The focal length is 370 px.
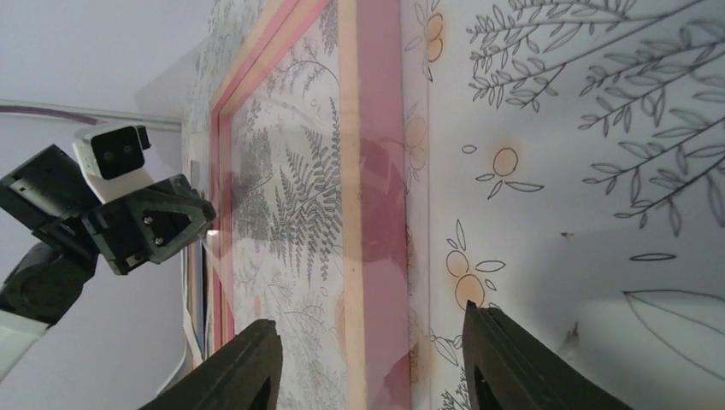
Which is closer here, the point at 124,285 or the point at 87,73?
the point at 87,73

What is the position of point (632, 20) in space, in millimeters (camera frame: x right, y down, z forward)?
(57, -40, 77)

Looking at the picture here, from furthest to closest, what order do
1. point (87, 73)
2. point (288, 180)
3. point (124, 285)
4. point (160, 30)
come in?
point (124, 285), point (87, 73), point (160, 30), point (288, 180)

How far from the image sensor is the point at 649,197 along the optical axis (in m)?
0.07

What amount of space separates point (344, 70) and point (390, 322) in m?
0.10

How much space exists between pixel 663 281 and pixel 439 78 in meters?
0.09

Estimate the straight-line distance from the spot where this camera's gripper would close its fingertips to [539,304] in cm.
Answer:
4.5

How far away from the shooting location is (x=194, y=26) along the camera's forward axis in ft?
1.85

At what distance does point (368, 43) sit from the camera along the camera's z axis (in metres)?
0.14

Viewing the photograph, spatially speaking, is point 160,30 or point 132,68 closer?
point 160,30

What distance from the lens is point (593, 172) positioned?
0.08 metres

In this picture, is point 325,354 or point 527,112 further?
point 325,354

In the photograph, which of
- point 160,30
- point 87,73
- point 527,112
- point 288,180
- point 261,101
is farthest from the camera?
point 87,73

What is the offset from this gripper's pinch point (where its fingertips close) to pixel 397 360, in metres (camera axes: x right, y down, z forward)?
(0.011, 0.025, 0.046)

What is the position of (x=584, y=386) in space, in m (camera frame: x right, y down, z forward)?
(0.034, 0.028, 0.056)

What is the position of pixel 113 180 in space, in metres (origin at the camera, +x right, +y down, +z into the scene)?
(-0.223, -0.025, 0.324)

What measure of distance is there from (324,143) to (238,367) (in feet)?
0.50

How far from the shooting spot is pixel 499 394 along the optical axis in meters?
0.07

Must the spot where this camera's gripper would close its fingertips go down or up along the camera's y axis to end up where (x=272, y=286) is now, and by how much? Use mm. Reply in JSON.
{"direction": "down", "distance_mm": 28}

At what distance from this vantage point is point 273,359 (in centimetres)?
9.0

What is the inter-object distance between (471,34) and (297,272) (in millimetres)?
177

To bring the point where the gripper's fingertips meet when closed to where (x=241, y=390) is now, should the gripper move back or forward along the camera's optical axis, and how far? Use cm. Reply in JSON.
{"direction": "back", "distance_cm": 2.5}

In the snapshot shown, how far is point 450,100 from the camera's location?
4.83 inches

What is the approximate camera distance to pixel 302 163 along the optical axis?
23.4cm

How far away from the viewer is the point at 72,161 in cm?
35.9

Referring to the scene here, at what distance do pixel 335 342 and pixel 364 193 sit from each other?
98 millimetres

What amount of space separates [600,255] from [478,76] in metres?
0.06
